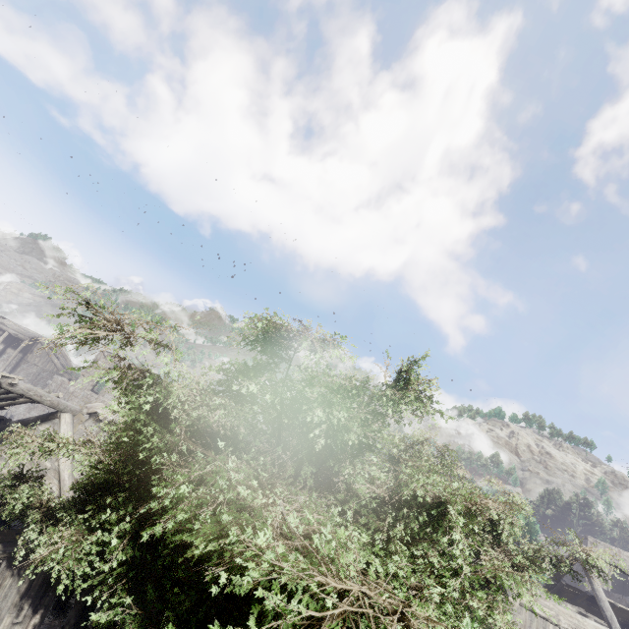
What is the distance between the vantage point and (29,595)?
961cm

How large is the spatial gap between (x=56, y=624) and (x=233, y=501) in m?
16.0

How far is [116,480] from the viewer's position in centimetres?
681

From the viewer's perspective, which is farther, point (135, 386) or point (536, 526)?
point (536, 526)

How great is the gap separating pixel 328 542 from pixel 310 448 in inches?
82.7

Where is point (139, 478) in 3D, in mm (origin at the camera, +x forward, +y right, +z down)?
(7785, -4343, 4051)

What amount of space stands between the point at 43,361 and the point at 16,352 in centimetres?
315

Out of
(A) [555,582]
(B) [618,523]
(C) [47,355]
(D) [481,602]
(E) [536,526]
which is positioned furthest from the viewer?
(B) [618,523]

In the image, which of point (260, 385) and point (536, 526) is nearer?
point (260, 385)

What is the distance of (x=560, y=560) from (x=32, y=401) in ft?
69.4

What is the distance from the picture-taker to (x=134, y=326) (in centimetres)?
395

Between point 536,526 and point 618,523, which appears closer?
point 536,526

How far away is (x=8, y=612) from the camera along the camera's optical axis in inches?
364

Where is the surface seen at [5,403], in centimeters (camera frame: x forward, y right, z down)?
(1397, -1373, 395)

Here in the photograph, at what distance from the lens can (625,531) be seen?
229 feet

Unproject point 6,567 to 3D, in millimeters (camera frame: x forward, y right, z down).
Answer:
(9023, -8840, 7261)

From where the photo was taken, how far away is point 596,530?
60.6 metres

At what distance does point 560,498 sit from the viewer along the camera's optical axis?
75.1 metres

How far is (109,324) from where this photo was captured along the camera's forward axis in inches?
165

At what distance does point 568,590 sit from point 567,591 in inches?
8.5

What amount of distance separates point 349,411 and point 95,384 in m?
40.6

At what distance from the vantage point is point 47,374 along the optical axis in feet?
133

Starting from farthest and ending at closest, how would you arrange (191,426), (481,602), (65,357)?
1. (65,357)
2. (191,426)
3. (481,602)
